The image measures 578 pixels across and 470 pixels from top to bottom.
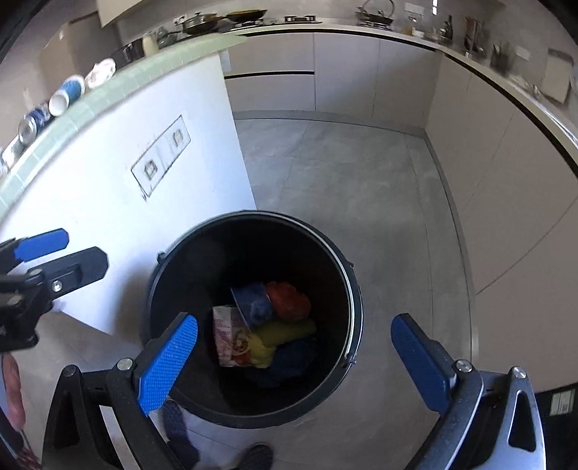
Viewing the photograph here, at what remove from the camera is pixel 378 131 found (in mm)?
1575

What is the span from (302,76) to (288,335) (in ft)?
5.476

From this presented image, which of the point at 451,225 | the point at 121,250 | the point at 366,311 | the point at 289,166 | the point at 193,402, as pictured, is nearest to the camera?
the point at 193,402

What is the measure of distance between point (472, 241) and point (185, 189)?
1129mm

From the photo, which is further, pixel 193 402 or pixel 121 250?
pixel 121 250

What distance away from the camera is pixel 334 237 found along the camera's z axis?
3.443ft

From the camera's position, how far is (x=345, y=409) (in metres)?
0.633

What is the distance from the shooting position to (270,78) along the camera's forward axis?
57.04 inches

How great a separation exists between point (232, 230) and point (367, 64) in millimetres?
1576

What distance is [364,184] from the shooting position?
1240mm

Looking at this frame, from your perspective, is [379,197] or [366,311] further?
[379,197]

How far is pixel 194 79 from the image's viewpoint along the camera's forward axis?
1.422 ft

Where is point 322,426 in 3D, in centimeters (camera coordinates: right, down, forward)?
(11.5, 66.5, 60.4)

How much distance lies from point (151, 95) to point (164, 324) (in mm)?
399

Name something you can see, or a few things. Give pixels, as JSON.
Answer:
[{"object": "can", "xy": [32, 123]}]

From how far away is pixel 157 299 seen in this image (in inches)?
9.48

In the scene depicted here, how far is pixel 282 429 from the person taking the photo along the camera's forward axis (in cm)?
60.6

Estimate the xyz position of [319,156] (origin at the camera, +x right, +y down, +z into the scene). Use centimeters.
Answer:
(19.0, -49.3, 140.4)
